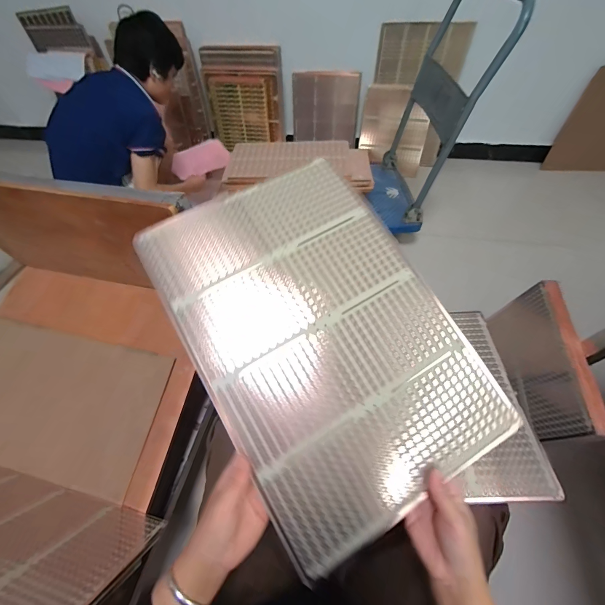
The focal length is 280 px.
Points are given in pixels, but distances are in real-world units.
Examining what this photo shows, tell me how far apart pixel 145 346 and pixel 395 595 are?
62.5 cm

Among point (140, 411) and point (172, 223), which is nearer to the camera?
point (172, 223)

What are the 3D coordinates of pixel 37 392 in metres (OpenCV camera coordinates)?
(-0.585, 0.198, 0.626)

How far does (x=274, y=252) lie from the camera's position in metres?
0.388

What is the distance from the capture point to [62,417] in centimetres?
61.2

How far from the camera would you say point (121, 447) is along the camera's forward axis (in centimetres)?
57.7

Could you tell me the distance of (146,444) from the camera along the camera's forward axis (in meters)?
0.574

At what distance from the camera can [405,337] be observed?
367mm

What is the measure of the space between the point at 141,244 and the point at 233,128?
1476 mm

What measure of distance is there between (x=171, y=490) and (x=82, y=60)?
194.3 centimetres

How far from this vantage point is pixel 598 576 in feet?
2.473

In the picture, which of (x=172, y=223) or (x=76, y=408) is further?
(x=76, y=408)

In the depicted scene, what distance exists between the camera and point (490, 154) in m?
1.636

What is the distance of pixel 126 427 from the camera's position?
0.595m

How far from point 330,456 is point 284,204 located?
336mm

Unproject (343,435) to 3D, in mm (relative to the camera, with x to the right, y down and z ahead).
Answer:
(48, 156, 332)

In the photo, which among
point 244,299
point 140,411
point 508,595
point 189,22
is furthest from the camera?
point 189,22

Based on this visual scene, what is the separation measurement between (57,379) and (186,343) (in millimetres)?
511

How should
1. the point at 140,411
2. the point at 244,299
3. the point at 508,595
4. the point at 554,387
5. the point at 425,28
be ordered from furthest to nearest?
the point at 425,28 > the point at 508,595 > the point at 140,411 > the point at 554,387 > the point at 244,299

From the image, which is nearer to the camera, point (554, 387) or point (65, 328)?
point (554, 387)

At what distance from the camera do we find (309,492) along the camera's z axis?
317mm

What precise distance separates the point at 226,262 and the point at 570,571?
4.082ft

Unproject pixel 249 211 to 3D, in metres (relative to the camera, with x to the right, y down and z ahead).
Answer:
(-0.075, -0.130, 0.404)
